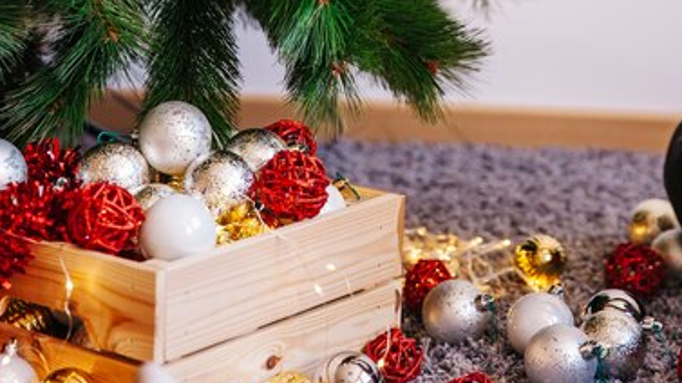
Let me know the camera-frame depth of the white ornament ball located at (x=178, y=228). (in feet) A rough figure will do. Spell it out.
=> Five feet
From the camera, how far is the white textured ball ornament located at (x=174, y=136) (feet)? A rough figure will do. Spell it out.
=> Five feet
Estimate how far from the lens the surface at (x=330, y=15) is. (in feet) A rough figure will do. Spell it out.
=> Five feet
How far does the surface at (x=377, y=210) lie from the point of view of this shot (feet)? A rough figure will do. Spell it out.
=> Five feet
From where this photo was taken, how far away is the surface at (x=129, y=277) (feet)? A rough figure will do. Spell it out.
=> Five feet
